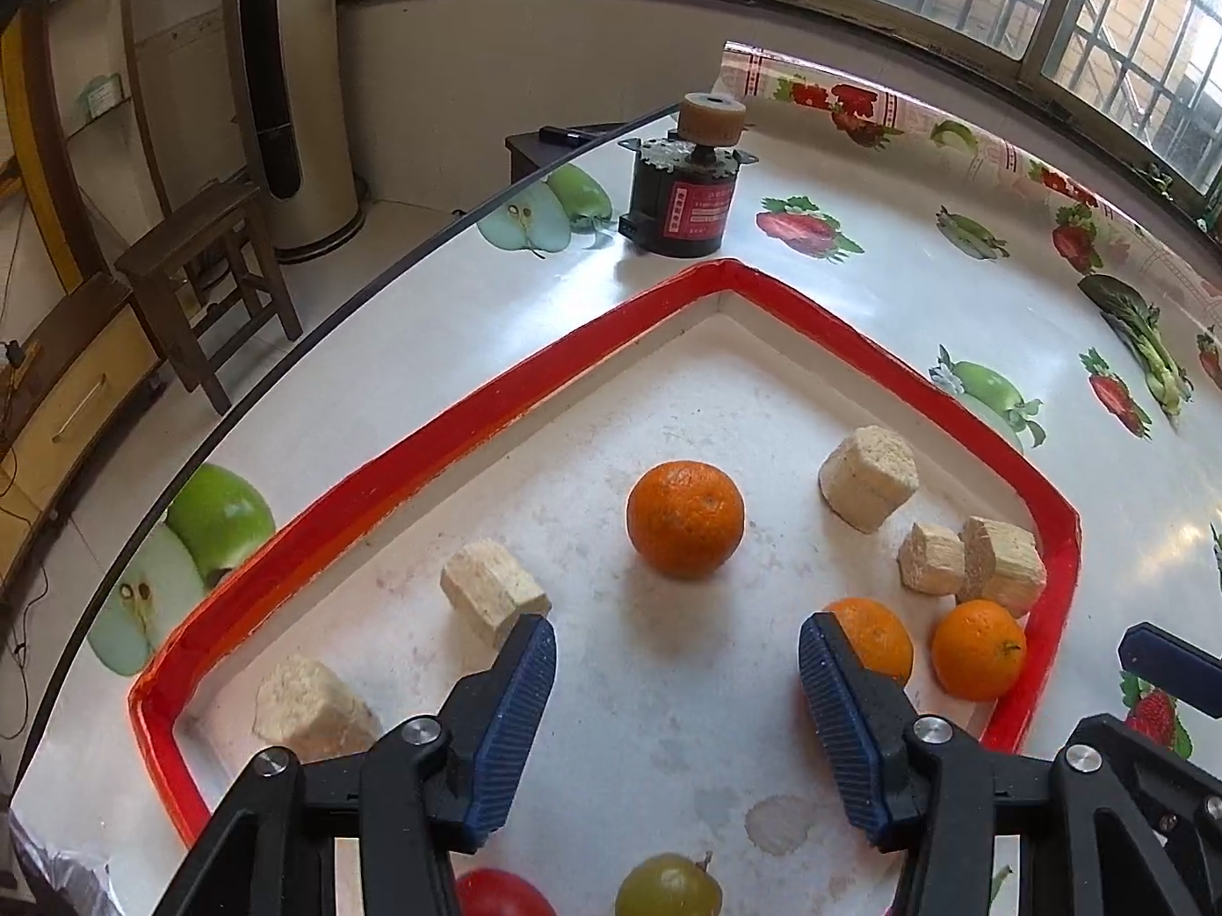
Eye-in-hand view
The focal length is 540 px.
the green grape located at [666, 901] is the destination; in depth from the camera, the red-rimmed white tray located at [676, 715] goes closer
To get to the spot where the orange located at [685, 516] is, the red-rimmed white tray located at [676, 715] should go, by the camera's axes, 0.3 centimetres right, 5.9 centimetres up and 0.5 centimetres forward.
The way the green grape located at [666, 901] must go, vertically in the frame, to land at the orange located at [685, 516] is up.
